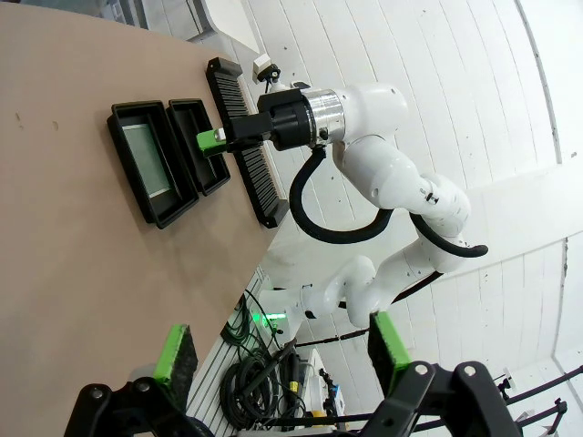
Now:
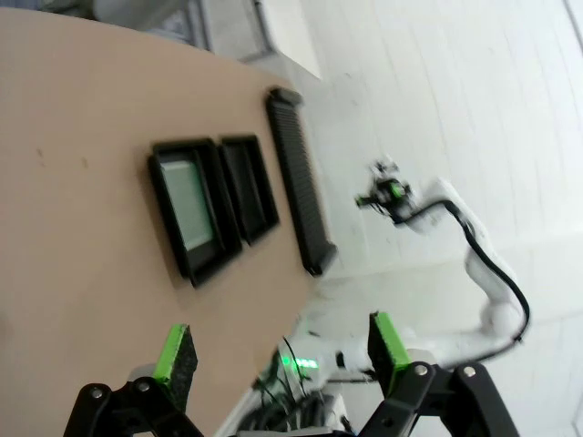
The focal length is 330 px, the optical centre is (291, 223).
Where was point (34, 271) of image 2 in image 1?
[20, 216]
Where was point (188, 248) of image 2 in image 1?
[150, 196]
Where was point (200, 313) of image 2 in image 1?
[167, 256]
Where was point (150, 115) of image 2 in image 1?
[107, 84]
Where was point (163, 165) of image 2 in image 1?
[122, 123]
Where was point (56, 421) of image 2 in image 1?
[47, 356]
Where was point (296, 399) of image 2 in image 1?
[271, 353]
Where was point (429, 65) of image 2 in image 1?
[363, 28]
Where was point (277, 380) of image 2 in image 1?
[250, 336]
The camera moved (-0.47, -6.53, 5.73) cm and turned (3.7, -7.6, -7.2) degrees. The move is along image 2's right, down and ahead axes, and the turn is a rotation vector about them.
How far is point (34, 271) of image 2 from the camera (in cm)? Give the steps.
Same point in image 1: (20, 216)
Lens distortion: too large to triangulate
Depth ≈ 22.9 cm
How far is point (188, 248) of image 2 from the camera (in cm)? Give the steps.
Same point in image 1: (150, 196)
Lens distortion: too large to triangulate
Depth ≈ 43.8 cm
